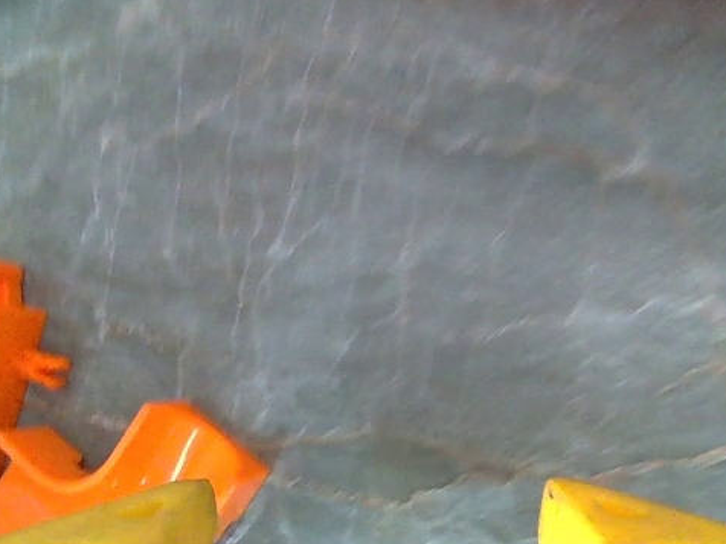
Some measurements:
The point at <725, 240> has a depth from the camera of 13.6 cm.
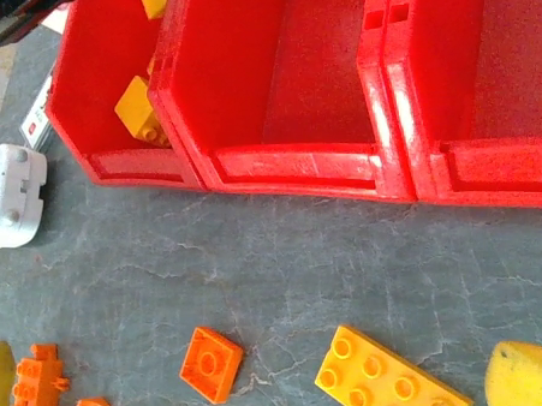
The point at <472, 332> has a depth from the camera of 20.4 cm.
